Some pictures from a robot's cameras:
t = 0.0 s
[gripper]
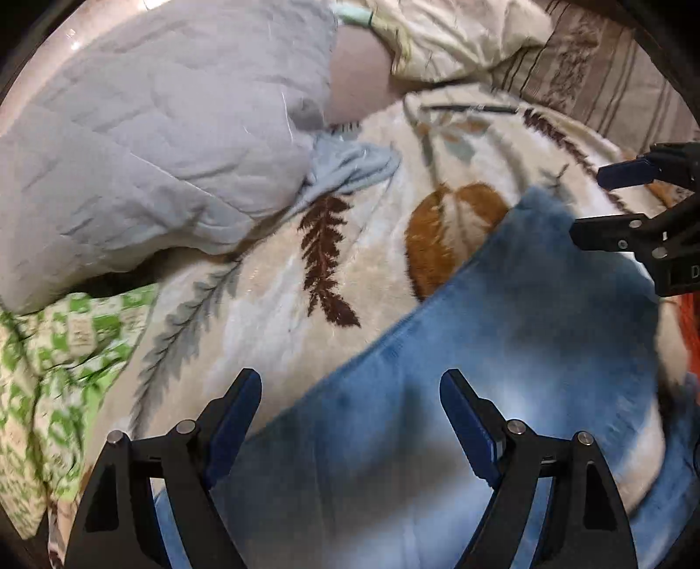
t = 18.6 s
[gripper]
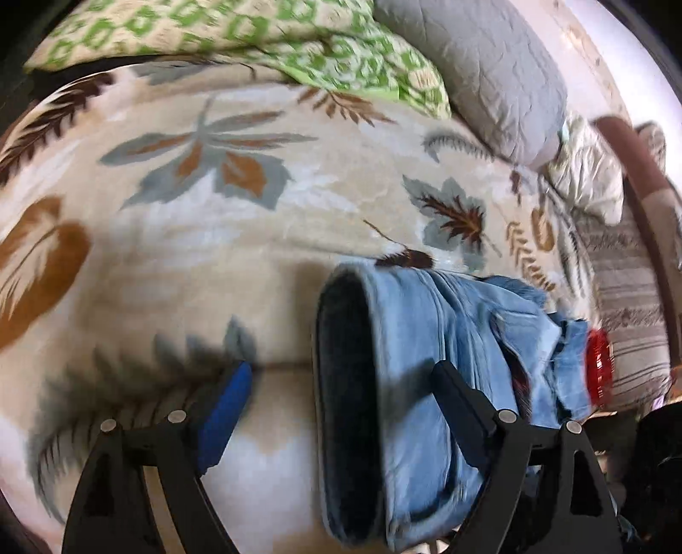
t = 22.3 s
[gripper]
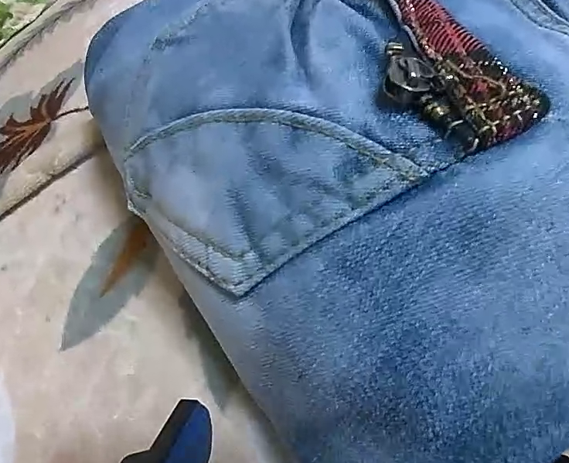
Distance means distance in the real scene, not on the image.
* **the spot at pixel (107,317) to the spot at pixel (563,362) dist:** 144 mm
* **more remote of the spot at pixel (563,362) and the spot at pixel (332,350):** The spot at pixel (332,350)
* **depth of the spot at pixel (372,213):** 88 mm
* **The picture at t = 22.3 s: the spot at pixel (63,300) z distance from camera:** 168 mm
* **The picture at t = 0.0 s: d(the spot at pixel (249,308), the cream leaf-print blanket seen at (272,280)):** 27 mm
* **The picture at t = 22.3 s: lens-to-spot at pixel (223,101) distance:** 117 mm
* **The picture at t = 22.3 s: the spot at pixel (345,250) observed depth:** 89 mm
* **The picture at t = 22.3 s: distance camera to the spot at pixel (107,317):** 158 mm
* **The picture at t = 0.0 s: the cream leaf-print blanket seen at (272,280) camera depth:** 198 mm
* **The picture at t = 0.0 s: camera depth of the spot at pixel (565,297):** 139 mm
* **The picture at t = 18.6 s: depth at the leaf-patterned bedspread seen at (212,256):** 137 mm
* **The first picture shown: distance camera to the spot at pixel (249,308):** 192 mm
